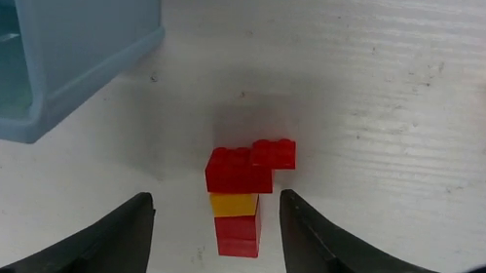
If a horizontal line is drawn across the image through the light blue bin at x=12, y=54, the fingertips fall below it.
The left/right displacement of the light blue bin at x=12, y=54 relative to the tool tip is 4.8 cm left.
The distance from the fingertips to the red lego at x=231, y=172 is 1.9 cm.
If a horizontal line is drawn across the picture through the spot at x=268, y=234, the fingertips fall above it.
